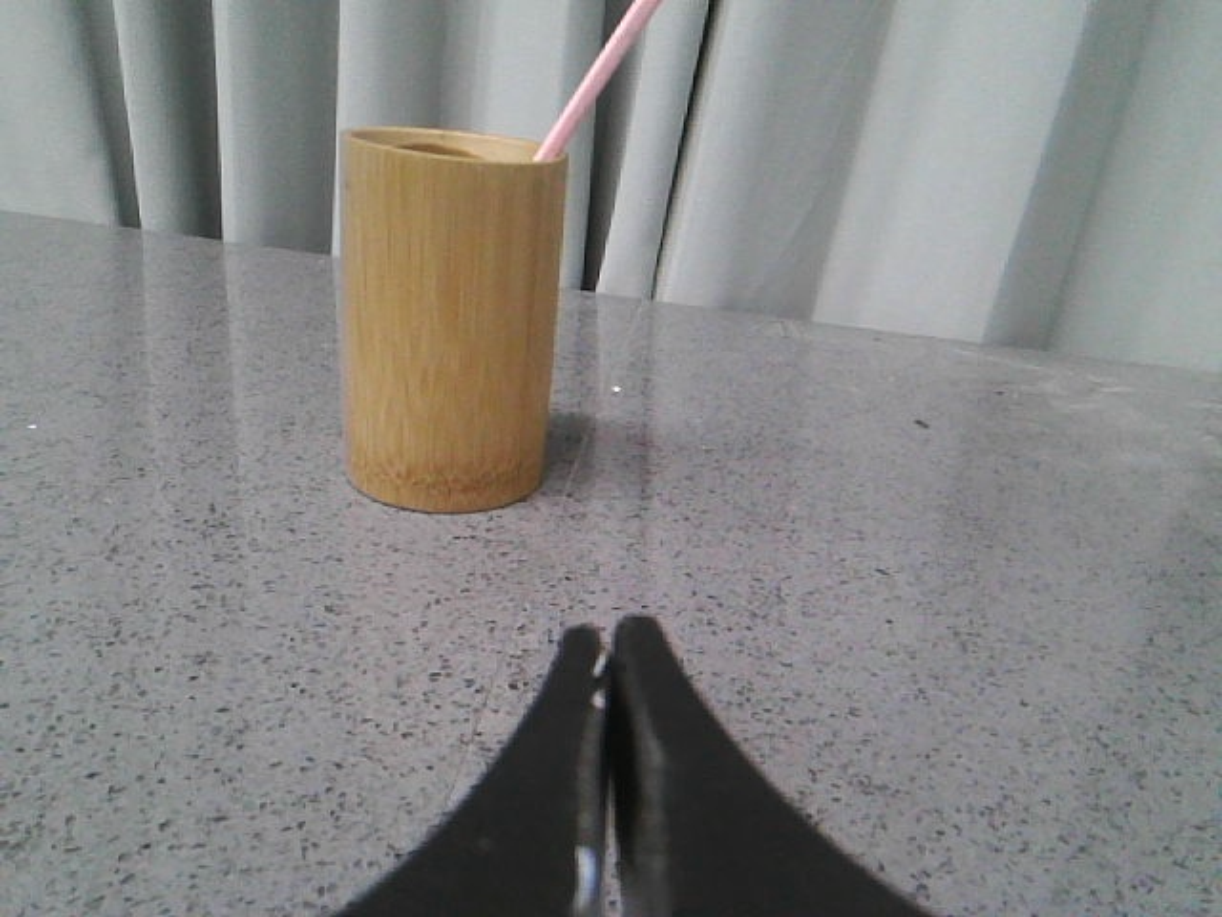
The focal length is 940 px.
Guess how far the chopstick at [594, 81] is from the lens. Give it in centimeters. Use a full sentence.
In camera coordinates, the chopstick at [594, 81] has a depth of 33.3 centimeters.
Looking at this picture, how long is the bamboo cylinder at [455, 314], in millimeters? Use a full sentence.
The overall length of the bamboo cylinder at [455, 314] works out to 148 millimeters.
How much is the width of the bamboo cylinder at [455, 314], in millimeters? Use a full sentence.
To fit around the bamboo cylinder at [455, 314], the fingers should spread 77 millimeters.
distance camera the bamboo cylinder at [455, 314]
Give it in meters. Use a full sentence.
The bamboo cylinder at [455, 314] appears at a camera distance of 0.315 meters.
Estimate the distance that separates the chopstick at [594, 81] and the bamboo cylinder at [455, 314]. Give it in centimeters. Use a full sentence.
The direct distance between the chopstick at [594, 81] and the bamboo cylinder at [455, 314] works out to 9.8 centimeters.
